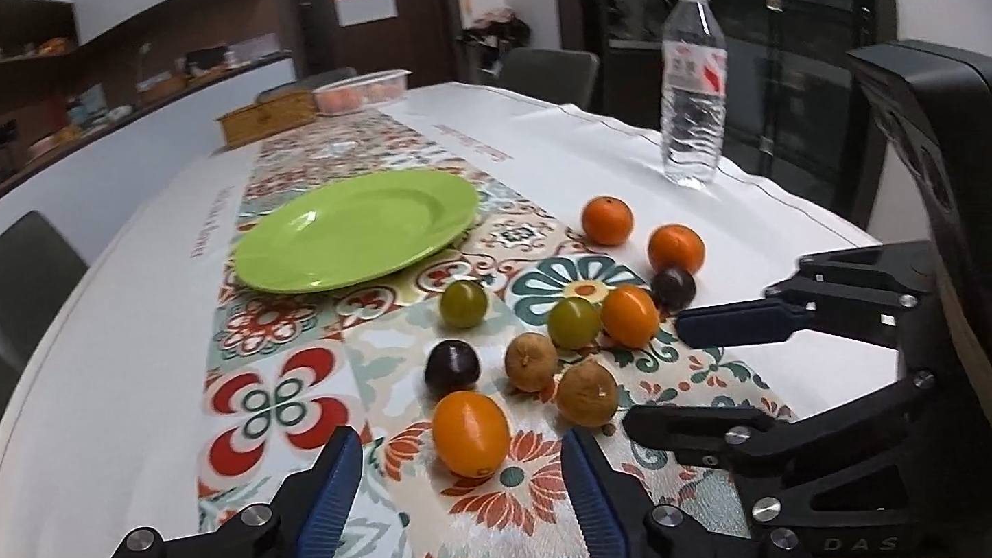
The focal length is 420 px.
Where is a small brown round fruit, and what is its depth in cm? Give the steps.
Pixel: (528, 357)
Opposite edges: (531, 333), (531, 392)
Span in the image = 392 - 333 = 59 px
Real span ~ 2.7 cm
Depth = focal length * real span / span in the image = 420 * 2.7 / 59 = 19.2 cm
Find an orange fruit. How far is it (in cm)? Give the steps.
Pixel: (471, 434)
Opposite edges: (470, 391), (470, 478)
Span in the image = 478 - 391 = 87 px
Real span ~ 3.5 cm
Depth = focal length * real span / span in the image = 420 * 3.5 / 87 = 16.9 cm
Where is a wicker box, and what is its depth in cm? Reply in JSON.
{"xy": [292, 109], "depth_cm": 90.6}
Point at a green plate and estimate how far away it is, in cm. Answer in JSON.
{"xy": [357, 230], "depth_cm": 35.6}
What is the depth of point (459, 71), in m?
2.15
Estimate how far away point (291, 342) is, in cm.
25.5
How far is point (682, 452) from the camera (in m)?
0.11
